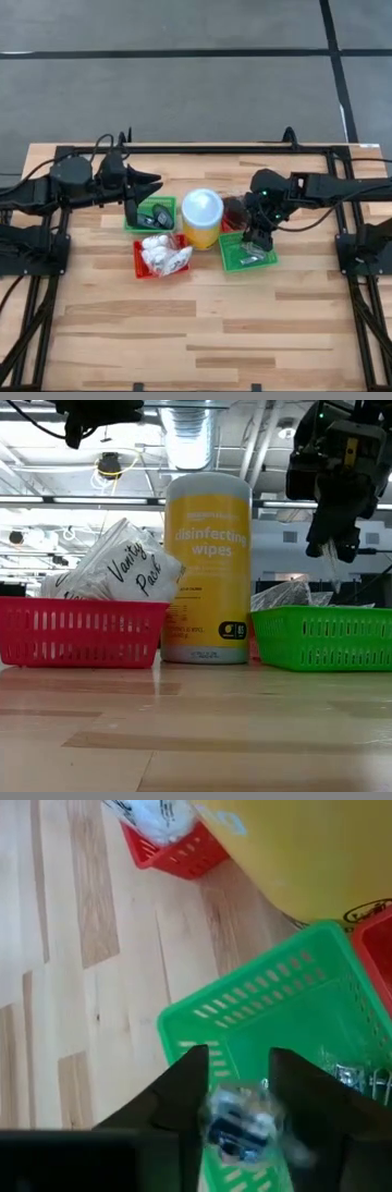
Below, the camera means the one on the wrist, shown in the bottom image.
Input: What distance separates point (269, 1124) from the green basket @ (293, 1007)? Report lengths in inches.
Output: 6.1
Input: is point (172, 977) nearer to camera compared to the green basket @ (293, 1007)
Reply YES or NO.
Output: NO.
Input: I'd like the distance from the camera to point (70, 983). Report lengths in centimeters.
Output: 33.8
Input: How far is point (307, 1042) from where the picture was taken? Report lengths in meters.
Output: 0.217
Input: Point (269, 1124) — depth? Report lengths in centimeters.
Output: 7.8
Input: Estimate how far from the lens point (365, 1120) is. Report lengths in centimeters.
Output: 6.1
